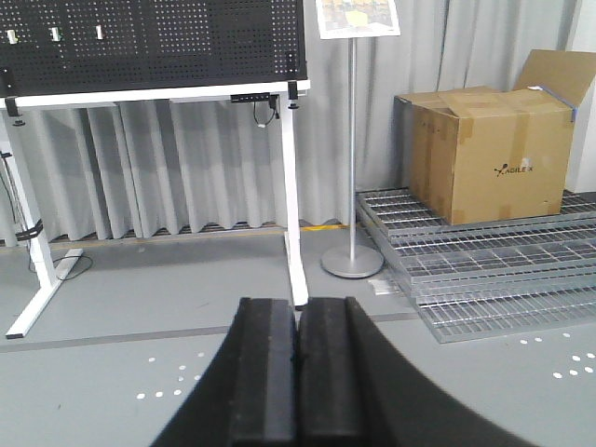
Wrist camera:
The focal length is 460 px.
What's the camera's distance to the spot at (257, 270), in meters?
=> Around 2.028 m.
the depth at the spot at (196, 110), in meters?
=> The spot at (196, 110) sits about 2.127 m away.
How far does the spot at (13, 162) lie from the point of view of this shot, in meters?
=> Roughly 1.710 m.
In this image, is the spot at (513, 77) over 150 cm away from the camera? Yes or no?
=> yes
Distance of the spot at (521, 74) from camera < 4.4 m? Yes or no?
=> yes
